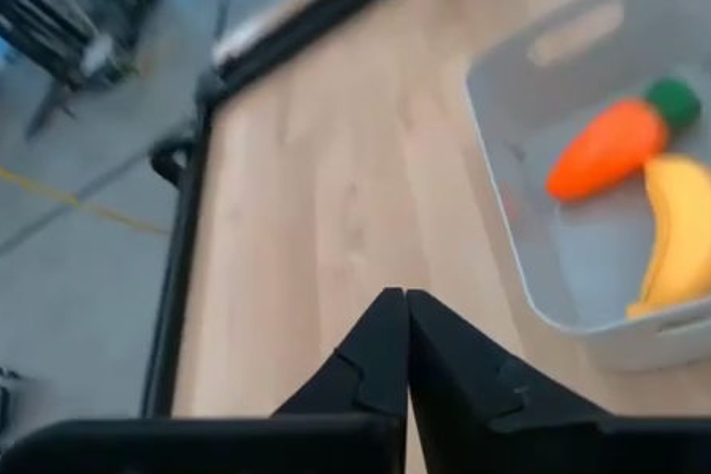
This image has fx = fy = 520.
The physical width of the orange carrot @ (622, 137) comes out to 35 millimetres.
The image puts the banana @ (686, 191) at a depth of 251 millimetres.
